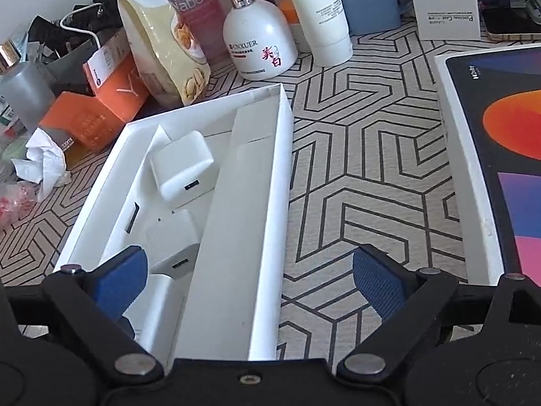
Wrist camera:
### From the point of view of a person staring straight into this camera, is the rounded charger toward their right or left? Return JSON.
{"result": "right"}

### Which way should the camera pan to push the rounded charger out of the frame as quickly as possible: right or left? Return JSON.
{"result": "right"}

